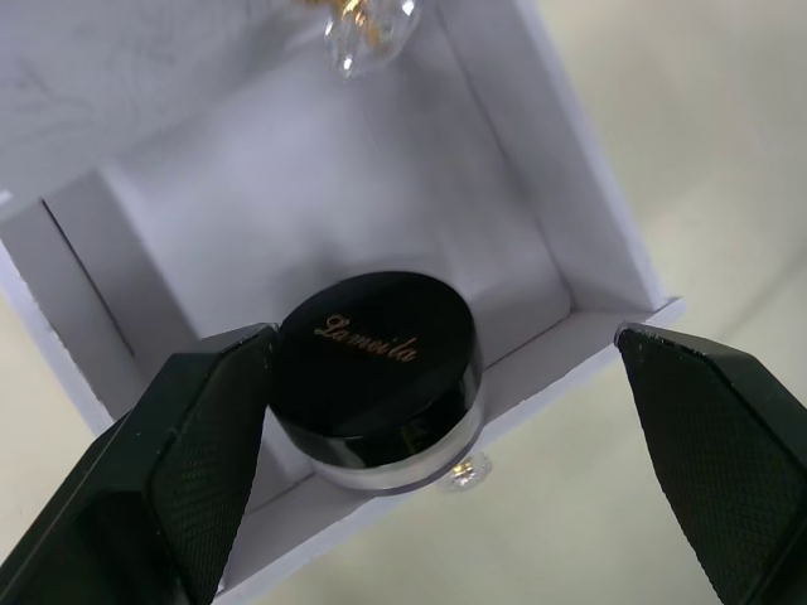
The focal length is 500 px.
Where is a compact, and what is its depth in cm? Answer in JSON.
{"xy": [376, 381], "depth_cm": 10.1}
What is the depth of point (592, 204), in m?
0.143
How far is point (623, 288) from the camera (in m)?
0.147
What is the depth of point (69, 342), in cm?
10.7
